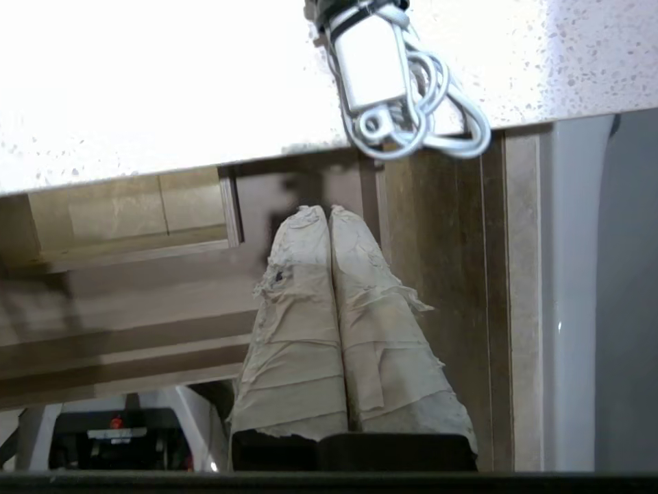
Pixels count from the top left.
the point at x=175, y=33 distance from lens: 27.9 centimeters
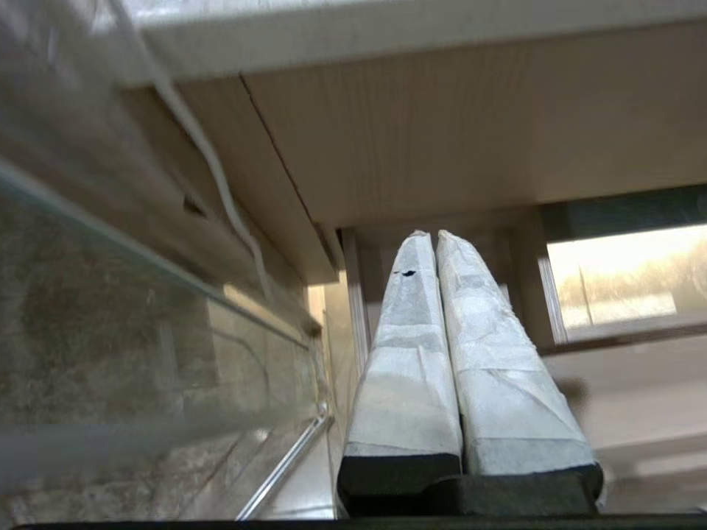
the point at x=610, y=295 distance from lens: 77.7 centimeters
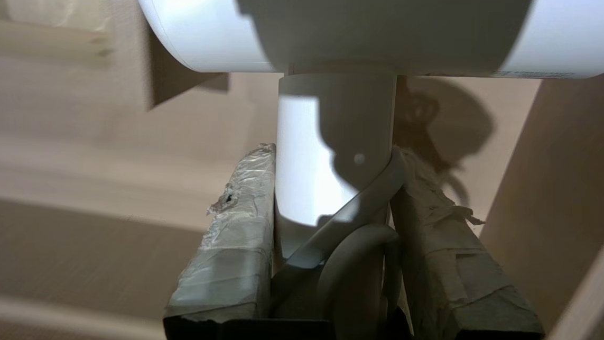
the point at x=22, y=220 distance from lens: 34.1 centimeters
